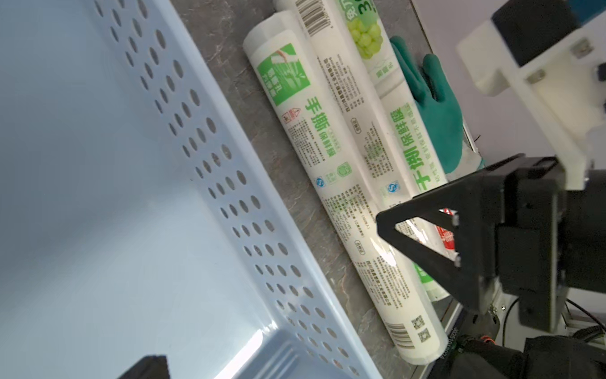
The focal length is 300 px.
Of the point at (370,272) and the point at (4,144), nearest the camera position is the point at (4,144).
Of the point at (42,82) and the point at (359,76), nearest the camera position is the point at (42,82).
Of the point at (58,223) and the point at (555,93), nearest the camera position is the point at (555,93).
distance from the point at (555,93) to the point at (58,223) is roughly 25.2cm
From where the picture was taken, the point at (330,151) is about 23.5cm away.
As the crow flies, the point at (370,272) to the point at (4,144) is 25.6cm.
